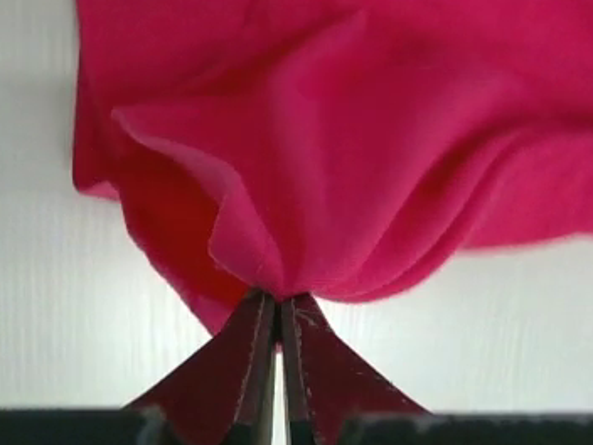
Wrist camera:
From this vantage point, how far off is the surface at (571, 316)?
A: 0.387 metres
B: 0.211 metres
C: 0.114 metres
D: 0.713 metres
A: 0.387 metres
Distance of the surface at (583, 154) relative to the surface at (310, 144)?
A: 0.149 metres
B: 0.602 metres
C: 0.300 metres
A: 0.149 metres
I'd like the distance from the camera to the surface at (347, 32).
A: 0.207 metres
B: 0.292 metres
B: 0.292 metres
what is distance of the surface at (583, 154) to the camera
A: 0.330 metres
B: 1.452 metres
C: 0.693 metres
A: 0.330 metres
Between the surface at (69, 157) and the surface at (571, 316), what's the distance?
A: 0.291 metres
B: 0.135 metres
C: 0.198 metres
A: 0.291 metres
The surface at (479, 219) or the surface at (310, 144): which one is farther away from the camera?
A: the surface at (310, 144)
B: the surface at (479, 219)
B: the surface at (479, 219)
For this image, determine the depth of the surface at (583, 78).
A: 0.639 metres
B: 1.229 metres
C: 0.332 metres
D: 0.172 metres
C: 0.332 metres
